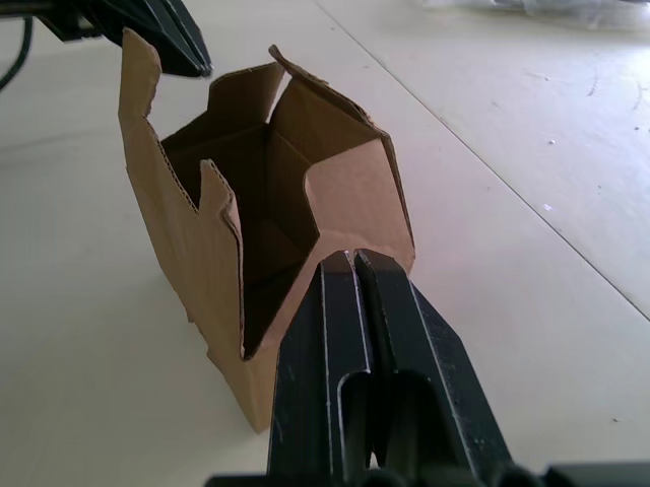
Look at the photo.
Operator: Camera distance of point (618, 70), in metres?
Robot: 0.346
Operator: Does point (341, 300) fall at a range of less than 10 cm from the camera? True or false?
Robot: True.
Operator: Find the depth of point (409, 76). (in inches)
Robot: 13.5
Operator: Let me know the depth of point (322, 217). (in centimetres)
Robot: 12.0
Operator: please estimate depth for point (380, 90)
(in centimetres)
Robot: 32.9
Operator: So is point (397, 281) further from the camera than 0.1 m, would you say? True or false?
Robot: False.
